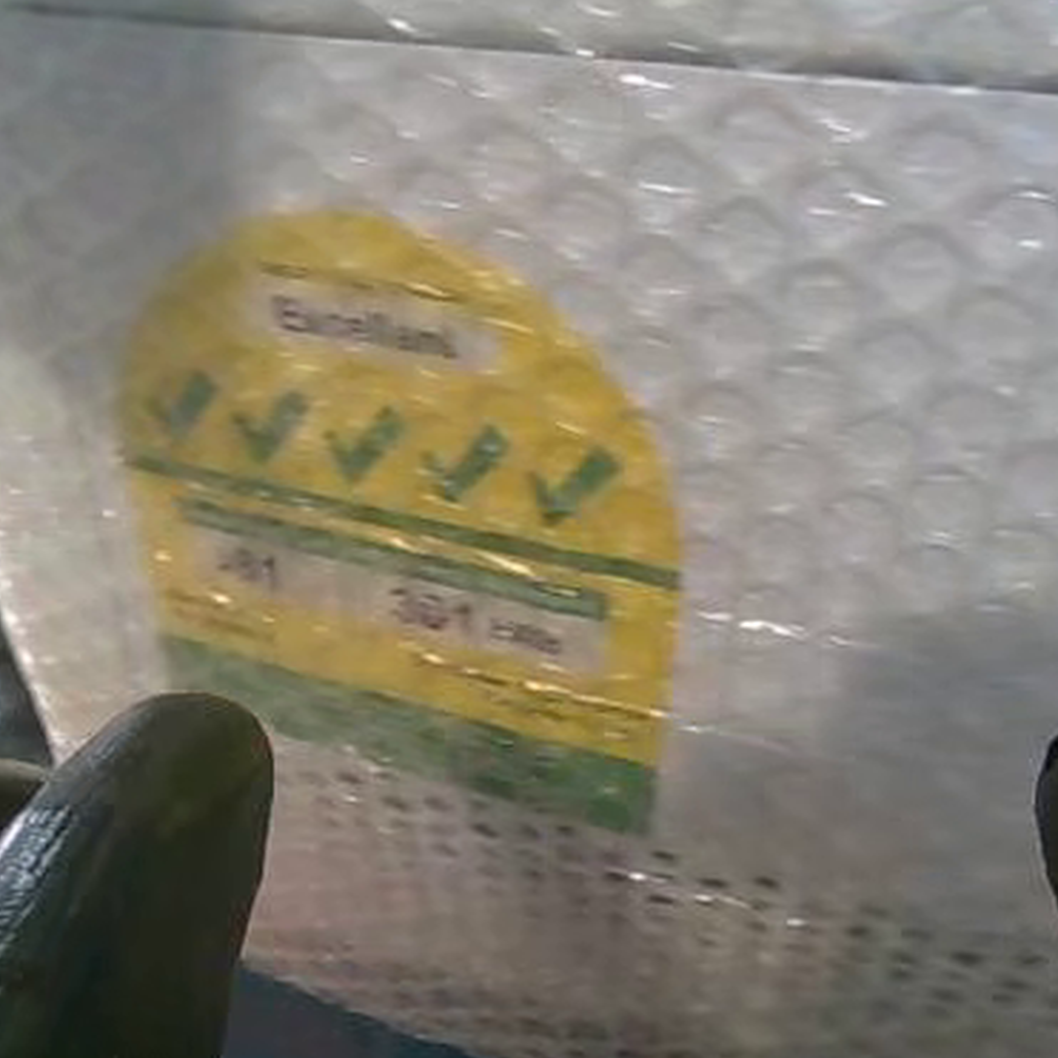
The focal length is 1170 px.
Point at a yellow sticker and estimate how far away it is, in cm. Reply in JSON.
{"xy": [406, 503], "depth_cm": 15.2}
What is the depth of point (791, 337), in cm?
11.7
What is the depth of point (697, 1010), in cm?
20.1
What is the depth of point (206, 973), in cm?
8.3
